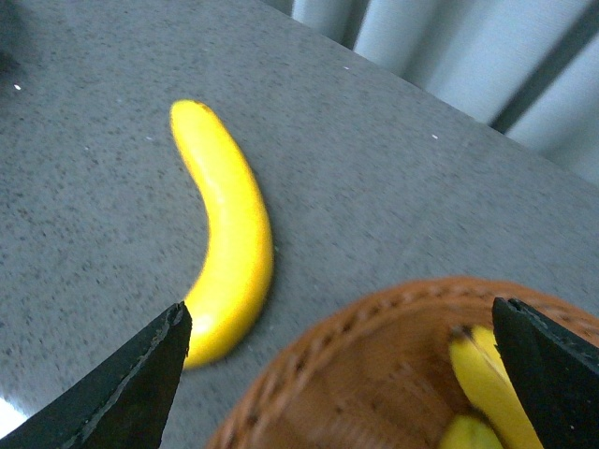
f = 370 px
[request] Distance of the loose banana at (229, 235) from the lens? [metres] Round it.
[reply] The depth is 0.21 metres.
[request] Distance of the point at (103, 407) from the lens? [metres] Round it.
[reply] The depth is 0.06 metres.
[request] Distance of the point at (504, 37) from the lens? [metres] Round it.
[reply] The depth is 0.30 metres.
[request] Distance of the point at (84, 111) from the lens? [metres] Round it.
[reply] The depth is 0.29 metres.
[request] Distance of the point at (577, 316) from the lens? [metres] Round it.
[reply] The depth is 0.18 metres.
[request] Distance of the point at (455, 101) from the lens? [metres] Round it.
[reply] The depth is 0.37 metres.
